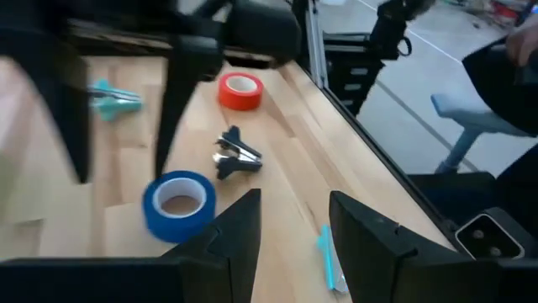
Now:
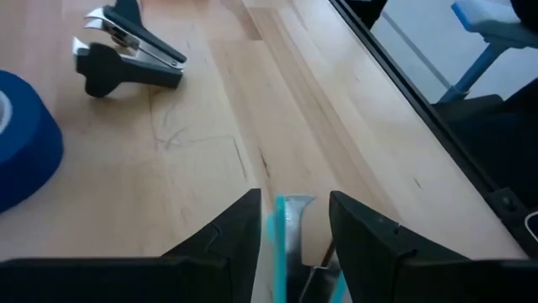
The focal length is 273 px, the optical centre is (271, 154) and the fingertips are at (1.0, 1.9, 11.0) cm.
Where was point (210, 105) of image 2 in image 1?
[277, 180]
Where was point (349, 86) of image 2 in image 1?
[351, 163]
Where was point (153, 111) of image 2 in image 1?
[249, 184]
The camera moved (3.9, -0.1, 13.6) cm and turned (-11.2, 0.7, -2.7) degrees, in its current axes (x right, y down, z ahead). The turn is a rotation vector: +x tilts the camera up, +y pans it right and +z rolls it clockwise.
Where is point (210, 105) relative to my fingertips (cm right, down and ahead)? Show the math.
Match in image 1: (277, 180)
Lens distortion: small
With the camera's turn undone = (277, 180) rotated by (11.2, -0.7, 2.7) degrees = (274, 127)
Parallax in x = 274 - 210 = 64 px
Pixels from centre = 274 - 271 = 3 px
Depth = (focal length * move right - pixels from centre * move ahead) / parallax = (273 * 3.9 - 3 * 13.6) / 64 = (1064.7 - 40.8) / 64 = 1023.9 / 64 = 16.0 cm
Right of the camera = (x - centre x) * depth / focal length = (210 - 271) * 16.0 / 273 = -3.6 cm
Down from the camera = (y - centre y) * depth / focal length = (105 - 154) * 16.0 / 273 = -2.9 cm
Offset = (right, down, depth) - fingertips = (-3.6, -2.9, 16.0) - (1.0, 1.9, 11.0) = (-4.6, -4.8, 5.0) cm
Between the fingers? no
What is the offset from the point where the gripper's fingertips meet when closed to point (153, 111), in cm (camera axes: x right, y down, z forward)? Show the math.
Match in image 1: (249, 184)
Lens distortion: small
With the camera's turn undone = (249, 184) rotated by (11.2, -0.7, 2.7) degrees = (246, 129)
Parallax in x = 246 - 153 = 93 px
Pixels from centre = 246 - 271 = -25 px
Depth = (focal length * move right - pixels from centre * move ahead) / parallax = (273 * 3.9 - (-25) * 13.6) / 93 = (1064.7 - (-340)) / 93 = 1404.7 / 93 = 15.1 cm
Right of the camera = (x - centre x) * depth / focal length = (153 - 271) * 15.1 / 273 = -6.5 cm
Down from the camera = (y - centre y) * depth / focal length = (111 - 154) * 15.1 / 273 = -2.4 cm
Offset = (right, down, depth) - fingertips = (-6.5, -2.4, 15.1) - (1.0, 1.9, 11.0) = (-7.5, -4.3, 4.1) cm
Between the fingers? no
